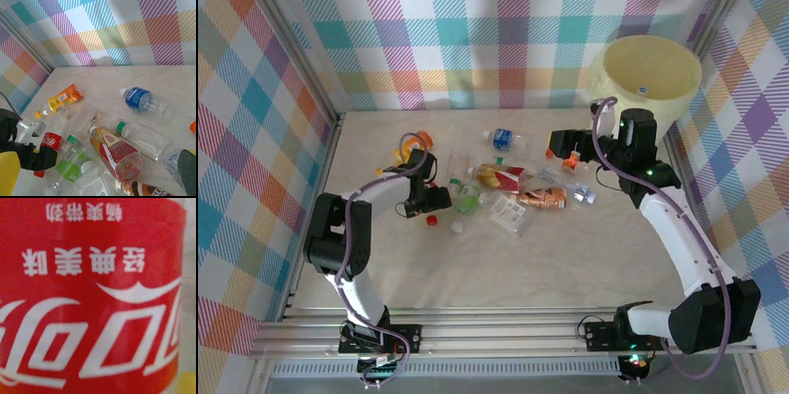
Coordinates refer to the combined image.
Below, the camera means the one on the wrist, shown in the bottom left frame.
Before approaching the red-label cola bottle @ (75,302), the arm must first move 0.01 m left and 0.06 m up.
